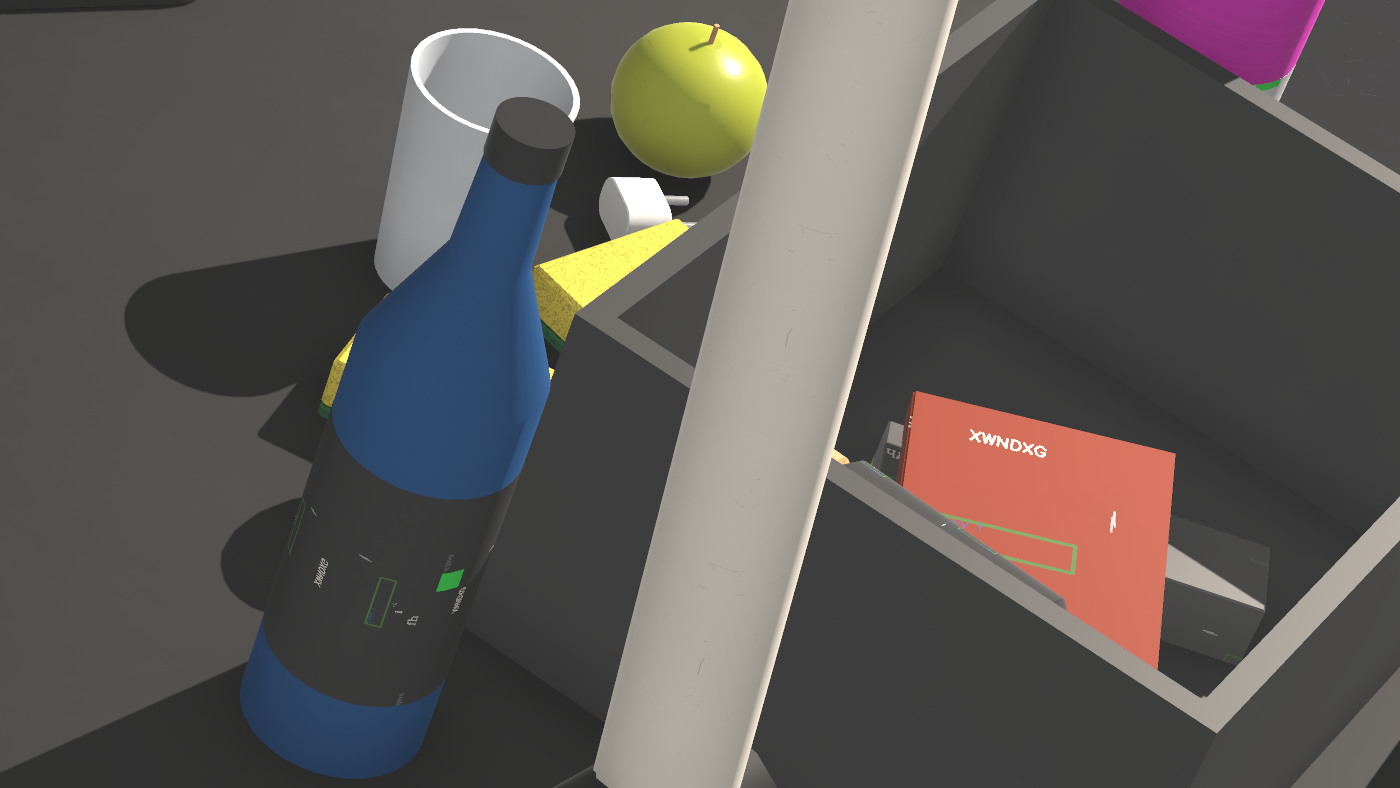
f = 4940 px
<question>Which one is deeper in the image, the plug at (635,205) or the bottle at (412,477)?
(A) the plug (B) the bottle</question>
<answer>(A) the plug</answer>
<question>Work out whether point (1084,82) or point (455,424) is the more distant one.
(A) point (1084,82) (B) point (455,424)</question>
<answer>(A) point (1084,82)</answer>
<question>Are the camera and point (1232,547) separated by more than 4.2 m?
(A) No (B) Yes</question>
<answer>(A) No</answer>
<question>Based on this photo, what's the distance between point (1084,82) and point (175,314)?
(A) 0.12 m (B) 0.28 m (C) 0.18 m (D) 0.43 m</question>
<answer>(D) 0.43 m</answer>
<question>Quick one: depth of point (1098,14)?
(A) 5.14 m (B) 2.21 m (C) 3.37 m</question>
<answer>(B) 2.21 m</answer>
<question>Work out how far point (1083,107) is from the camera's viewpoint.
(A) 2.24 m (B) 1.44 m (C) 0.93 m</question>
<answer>(A) 2.24 m</answer>
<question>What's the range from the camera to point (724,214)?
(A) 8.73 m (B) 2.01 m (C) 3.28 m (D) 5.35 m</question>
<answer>(B) 2.01 m</answer>
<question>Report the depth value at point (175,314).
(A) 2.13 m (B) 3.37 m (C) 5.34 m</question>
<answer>(A) 2.13 m</answer>
